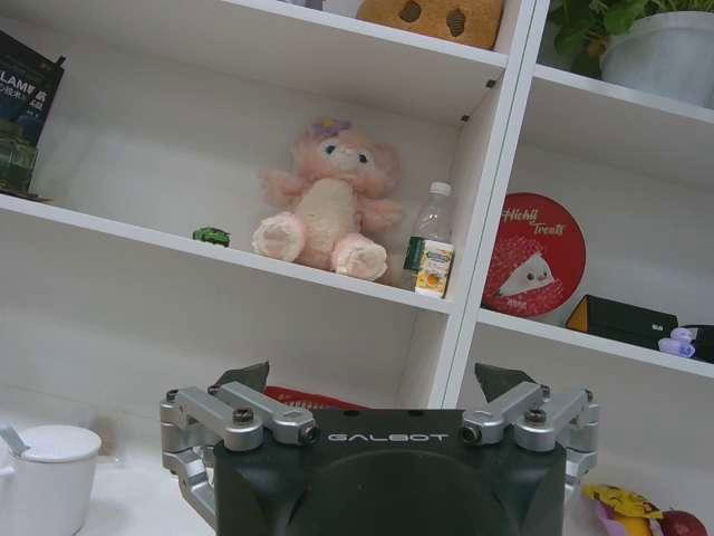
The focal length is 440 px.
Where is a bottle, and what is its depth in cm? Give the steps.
Position in the image: (432, 226)
Edges: (413, 232), (448, 243)
Size in the image = √((448 − 413)² + (243 − 232)²) = 37 px
Actual size ≈ 5.8 cm
Depth = focal length × actual size ÷ size in the image = 440 × 5.8 ÷ 37 = 69.0 cm
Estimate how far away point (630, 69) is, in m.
0.659
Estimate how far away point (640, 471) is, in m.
0.840
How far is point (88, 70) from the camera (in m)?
0.823
